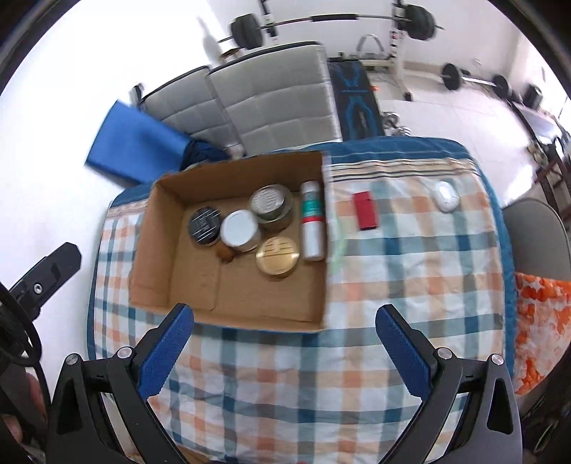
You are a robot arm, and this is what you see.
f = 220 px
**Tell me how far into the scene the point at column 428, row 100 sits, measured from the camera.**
approximately 1.206 m

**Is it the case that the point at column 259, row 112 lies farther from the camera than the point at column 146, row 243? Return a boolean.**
true

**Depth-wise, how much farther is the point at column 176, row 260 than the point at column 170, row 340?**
approximately 0.345 m

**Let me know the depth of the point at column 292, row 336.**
approximately 0.328 m

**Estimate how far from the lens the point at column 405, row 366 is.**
approximately 0.069 m

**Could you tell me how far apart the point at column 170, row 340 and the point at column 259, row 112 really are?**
approximately 0.788 m

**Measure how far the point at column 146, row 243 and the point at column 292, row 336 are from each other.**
approximately 0.307 m

